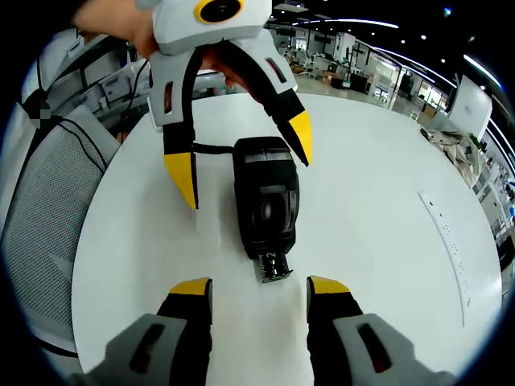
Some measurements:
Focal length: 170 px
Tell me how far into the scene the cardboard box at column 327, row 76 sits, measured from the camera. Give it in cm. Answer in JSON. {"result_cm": 335.3}
